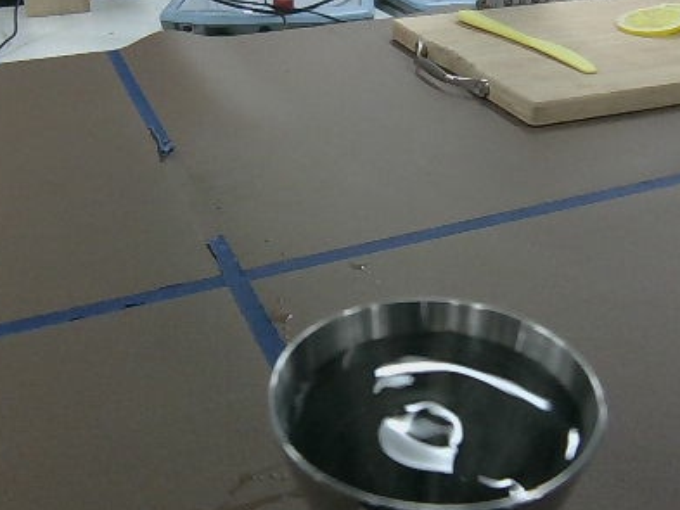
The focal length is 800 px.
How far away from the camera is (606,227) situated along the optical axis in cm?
41.4

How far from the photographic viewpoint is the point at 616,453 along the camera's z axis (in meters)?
0.276

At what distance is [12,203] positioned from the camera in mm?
450

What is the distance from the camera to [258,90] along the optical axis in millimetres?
601

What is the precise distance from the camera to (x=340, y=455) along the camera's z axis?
18.5 cm

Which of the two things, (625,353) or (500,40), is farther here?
(500,40)

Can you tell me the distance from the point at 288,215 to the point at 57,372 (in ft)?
0.504

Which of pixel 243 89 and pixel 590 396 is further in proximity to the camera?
pixel 243 89

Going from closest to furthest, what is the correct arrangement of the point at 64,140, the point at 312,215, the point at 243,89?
the point at 312,215 < the point at 64,140 < the point at 243,89

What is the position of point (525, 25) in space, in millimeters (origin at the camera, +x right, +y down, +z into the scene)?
(161, -200, 688)

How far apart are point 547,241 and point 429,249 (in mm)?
61

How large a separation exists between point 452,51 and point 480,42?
0.031m

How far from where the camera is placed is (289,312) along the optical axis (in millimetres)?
354

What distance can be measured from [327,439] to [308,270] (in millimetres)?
199

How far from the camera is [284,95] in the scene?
23.35 inches

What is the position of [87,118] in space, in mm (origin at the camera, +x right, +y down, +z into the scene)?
(-175, -95, 558)

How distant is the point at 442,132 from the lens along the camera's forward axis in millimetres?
528

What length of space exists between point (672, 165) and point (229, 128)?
11.11 inches

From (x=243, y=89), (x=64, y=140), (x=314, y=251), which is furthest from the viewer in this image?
(x=243, y=89)

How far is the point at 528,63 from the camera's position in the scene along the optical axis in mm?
589

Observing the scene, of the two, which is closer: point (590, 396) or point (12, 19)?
point (590, 396)

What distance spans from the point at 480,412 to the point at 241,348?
0.513ft

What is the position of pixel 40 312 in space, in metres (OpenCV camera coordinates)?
(-0.131, 0.025, 0.358)
